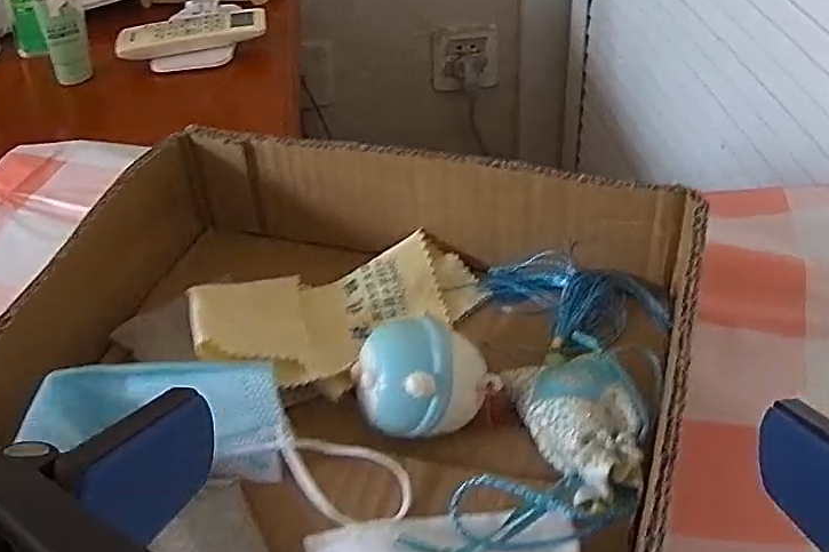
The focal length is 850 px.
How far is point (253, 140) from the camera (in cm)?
39.5
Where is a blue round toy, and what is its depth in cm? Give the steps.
Location: (419, 373)
Endpoints: (356, 383), (487, 373)
Apparent size = sqrt((487 - 356)^2 + (383 - 373)^2) = 131 px
Real size ≈ 4.8 cm
Depth = focal length * real size / apparent size = 850 * 4.8 / 131 = 31.1 cm
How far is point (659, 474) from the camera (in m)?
0.237
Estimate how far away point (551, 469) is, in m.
0.310
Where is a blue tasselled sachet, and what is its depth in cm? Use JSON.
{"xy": [588, 416], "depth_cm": 29.6}
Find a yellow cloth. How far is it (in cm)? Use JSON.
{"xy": [313, 313], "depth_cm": 37.2}
